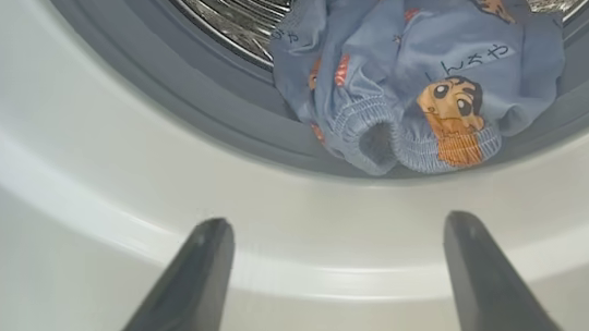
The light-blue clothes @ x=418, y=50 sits 26.4cm from the camera.
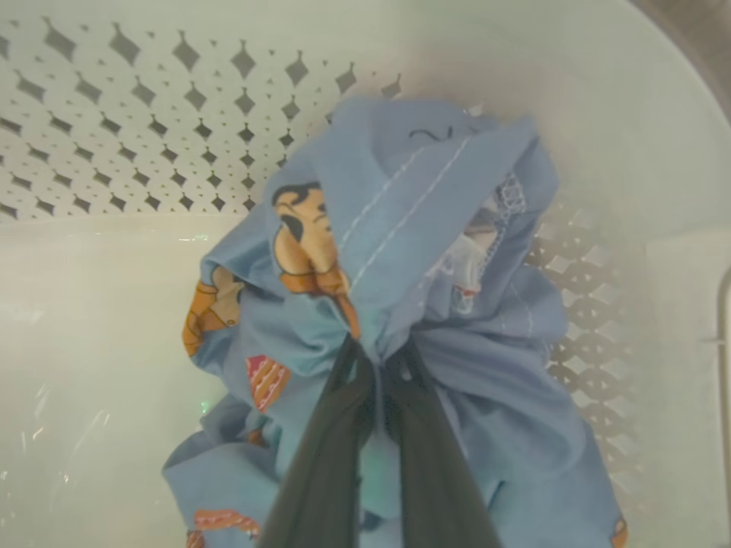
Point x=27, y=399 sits 14.8cm from the camera.
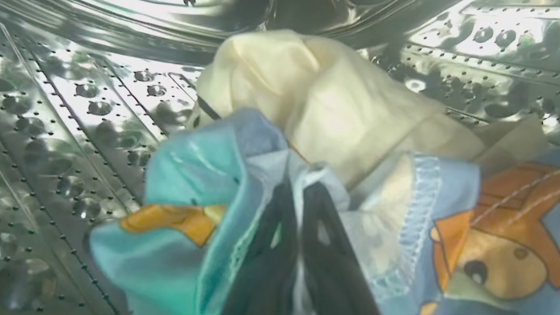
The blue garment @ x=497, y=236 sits 10.1cm from the camera.
